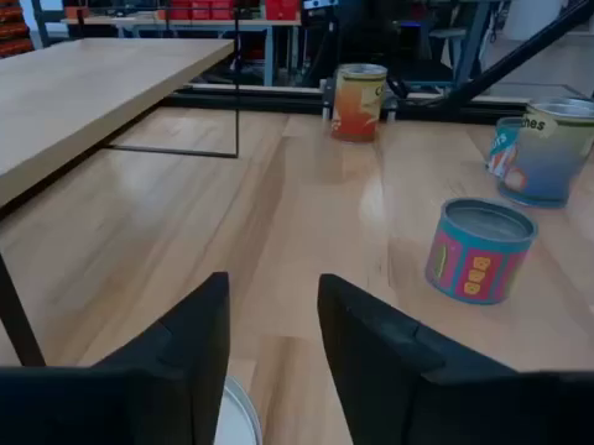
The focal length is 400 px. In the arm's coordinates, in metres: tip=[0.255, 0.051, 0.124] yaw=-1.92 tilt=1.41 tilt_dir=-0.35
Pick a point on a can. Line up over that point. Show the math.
Can: pixel (485, 233)
Going straight down, the gripper lands: below the picture
Gap right in the picture ≈ 0.167 m
Gap up in the picture ≈ 0.169 m
Picture right, in the arm's axes = (cos(yaw), sin(yaw)) = (cos(-1.92), sin(-1.92)) = (-0.342, -0.940)
Picture up, in the arm's axes = (-sin(yaw), cos(yaw)) = (0.940, -0.342)
Move = gap right × picture right + gap up × picture up = 0.167 × (-0.342, -0.940) + 0.169 × (0.940, -0.342) = (0.102, -0.215) m
Goal = tip + move = (0.255, 0.051) + (0.102, -0.215) = (0.357, -0.164) m
Distance to move = √(0.102² + (-0.215)²) = 0.238 m
Already lined up (within 0.02 m)? 0.238 ≥ 0.02, so no
